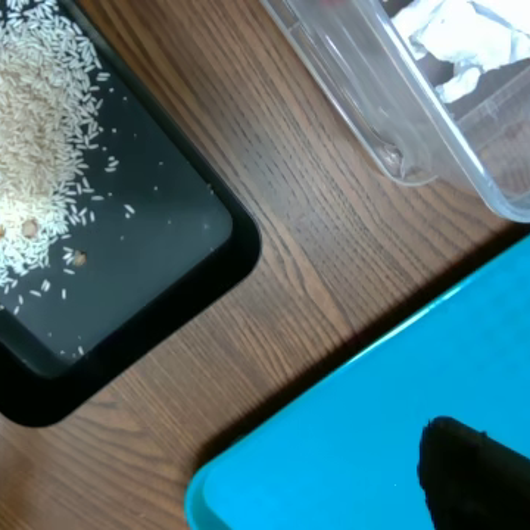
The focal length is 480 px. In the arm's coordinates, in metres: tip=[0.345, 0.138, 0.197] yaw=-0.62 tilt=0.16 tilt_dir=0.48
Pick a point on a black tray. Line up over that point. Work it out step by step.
Black tray: at (171, 256)
Where the gripper would land: (170, 218)
Offset right in the image: about 0.000 m
Offset up in the image: about -0.024 m
Image right, in the arm's axes = (cos(yaw), sin(yaw)) = (cos(-0.62), sin(-0.62)) = (0.814, -0.581)
Image up, in the arm's axes = (-sin(yaw), cos(yaw)) = (0.581, 0.814)
Move = offset right * image right + offset up * image up = 0.000 * (0.814, -0.581) + (-0.024) * (0.581, 0.814) = (-0.014, -0.020) m
New position = tip + move = (0.345, 0.138) + (-0.014, -0.020) = (0.331, 0.118) m
Distance to move = sqrt((-0.014)^2 + (-0.020)^2) = 0.024 m
Lined up already (within 0.02 m)? 0.024 >= 0.02, so no
